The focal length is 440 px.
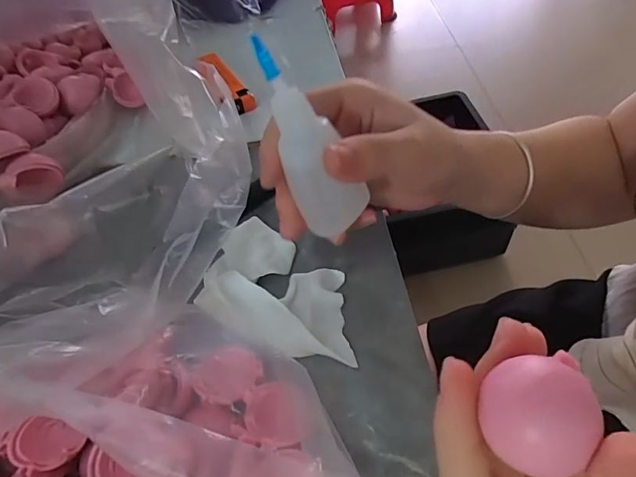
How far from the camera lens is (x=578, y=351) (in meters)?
0.24

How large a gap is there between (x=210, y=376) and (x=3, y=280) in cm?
14.1

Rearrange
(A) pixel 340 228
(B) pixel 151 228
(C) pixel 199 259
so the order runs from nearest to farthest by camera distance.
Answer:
(A) pixel 340 228 < (C) pixel 199 259 < (B) pixel 151 228

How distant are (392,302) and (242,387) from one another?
91mm

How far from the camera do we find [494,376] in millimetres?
120

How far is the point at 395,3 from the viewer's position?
2178 millimetres

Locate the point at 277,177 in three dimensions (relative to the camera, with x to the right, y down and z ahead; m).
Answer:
(-0.018, -0.027, 0.197)

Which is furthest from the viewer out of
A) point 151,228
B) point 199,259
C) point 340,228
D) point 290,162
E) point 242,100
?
point 242,100

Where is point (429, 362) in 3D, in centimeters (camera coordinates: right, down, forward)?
(9.8, 10.8, 37.8)

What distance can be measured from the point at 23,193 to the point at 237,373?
175mm

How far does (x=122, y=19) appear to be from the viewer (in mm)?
353

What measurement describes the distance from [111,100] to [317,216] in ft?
0.76

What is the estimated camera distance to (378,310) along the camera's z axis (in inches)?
9.31

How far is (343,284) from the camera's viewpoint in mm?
244

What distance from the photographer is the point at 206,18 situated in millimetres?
430

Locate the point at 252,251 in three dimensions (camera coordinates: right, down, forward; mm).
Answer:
(-36, 7, 248)

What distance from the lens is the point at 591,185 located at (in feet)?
1.10

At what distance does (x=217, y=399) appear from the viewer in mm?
197

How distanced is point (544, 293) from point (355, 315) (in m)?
0.26

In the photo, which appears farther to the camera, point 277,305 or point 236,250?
point 236,250

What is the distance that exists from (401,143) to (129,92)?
24.6 cm

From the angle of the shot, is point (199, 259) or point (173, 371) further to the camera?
point (199, 259)

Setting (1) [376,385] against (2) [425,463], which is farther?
(1) [376,385]
